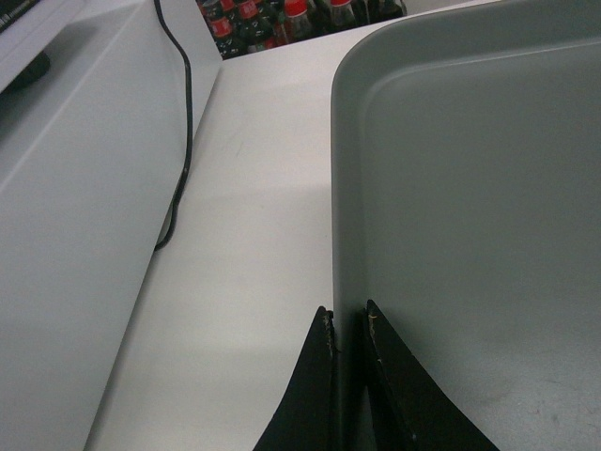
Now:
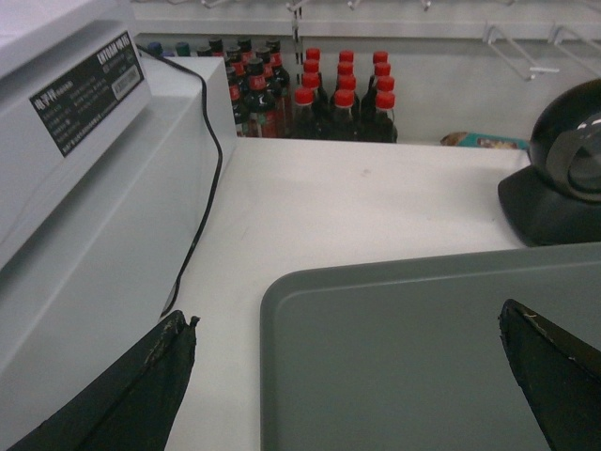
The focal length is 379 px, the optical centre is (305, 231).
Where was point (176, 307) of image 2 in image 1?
[175, 236]
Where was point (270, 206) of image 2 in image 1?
[265, 116]
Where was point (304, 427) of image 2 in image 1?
hidden
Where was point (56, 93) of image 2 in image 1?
out of view
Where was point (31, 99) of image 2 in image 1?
out of view
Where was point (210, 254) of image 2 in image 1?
[206, 178]
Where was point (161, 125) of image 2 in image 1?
[105, 34]
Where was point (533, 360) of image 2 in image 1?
on the gripper
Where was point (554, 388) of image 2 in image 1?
on the gripper
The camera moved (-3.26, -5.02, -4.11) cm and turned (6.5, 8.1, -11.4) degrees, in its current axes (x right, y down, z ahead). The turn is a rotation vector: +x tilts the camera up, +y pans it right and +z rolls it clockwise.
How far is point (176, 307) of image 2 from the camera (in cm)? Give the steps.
In image 1: (175, 236)
Lens distortion: small
With the camera's turn undone = (175, 236) rotated by (-6.5, -8.1, 11.4) degrees = (109, 247)
Disparity in x = 109 - 176 = -67 px
Pixels from centre = 109 - 305 = -196 px
Depth = (focal length * move right - pixels from centre * move ahead) / disparity = (379 * (-3.26) - (-196) * (-4.11)) / (-67) = (-1235.54 - 805.56) / (-67) = -2041.1 / (-67) = 30.5 cm
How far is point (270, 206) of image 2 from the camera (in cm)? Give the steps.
In image 1: (265, 116)
Lens distortion: small
With the camera's turn undone = (265, 116) rotated by (-6.5, -8.1, 11.4) degrees = (231, 149)
Disparity in y = 149 - 206 = -57 px
Pixels from centre = 149 - 231 = -82 px
Depth = (focal length * move down - pixels from centre * move ahead) / disparity = (379 * (-5.02) - (-82) * (-4.11)) / (-57) = (-1902.58 - 337.02) / (-57) = -2239.6 / (-57) = 39.3 cm
